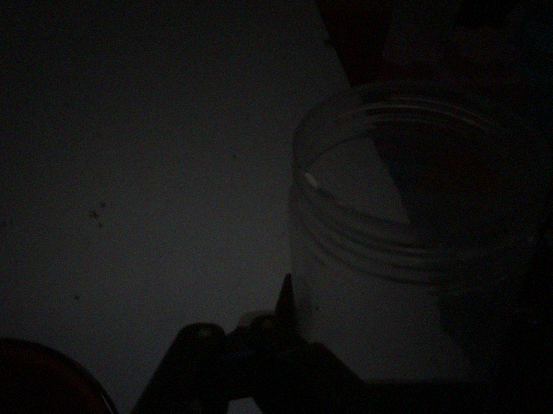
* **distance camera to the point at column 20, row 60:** 0.521 m
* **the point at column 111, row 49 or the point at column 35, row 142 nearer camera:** The point at column 35, row 142
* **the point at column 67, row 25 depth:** 0.570 m
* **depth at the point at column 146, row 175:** 0.422 m
